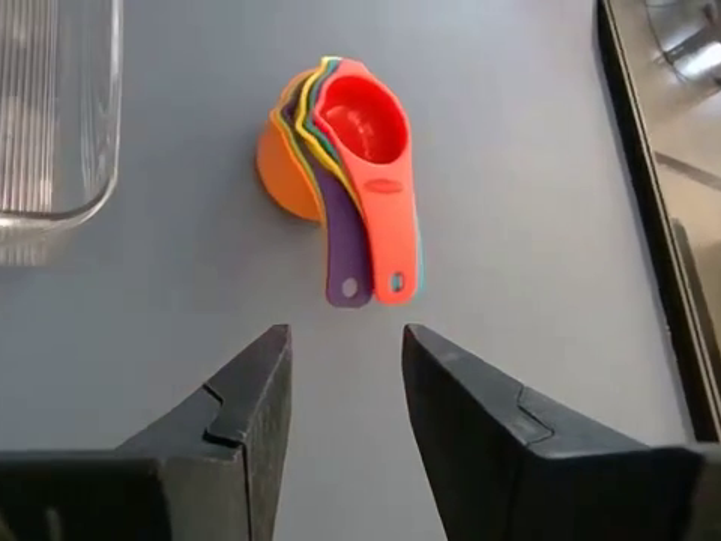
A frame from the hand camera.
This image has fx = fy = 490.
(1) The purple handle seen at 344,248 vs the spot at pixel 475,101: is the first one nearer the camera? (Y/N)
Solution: Y
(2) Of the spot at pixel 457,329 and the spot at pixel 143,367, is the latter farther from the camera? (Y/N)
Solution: N
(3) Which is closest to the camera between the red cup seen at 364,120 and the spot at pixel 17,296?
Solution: the spot at pixel 17,296
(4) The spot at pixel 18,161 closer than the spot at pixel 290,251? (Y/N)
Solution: Y
